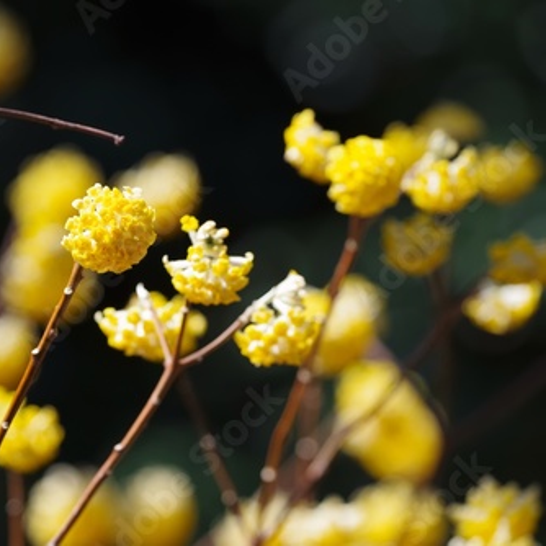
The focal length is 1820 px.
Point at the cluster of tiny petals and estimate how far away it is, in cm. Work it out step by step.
Position in the image: (143, 326)
Edges: (98, 326), (205, 326)
Apparent size = 205 - 98 = 107 px
Real size ≈ 4.1 cm
Distance from the camera = focal length × real size / apparent size = 1820 × 4.1 / 107 = 69.7 cm
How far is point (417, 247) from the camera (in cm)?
79.0
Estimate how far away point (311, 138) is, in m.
0.763
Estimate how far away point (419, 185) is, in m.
0.761
